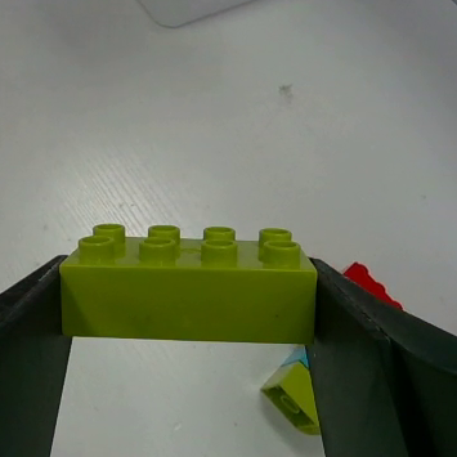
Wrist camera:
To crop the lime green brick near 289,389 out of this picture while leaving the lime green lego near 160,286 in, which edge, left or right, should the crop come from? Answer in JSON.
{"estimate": "right"}
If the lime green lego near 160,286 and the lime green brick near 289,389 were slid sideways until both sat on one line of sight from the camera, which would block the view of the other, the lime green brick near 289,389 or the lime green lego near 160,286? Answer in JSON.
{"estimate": "the lime green lego"}
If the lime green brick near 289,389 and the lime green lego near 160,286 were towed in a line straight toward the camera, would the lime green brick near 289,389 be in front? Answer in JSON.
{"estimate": "no"}
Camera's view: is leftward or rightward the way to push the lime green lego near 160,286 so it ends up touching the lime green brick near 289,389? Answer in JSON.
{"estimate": "rightward"}
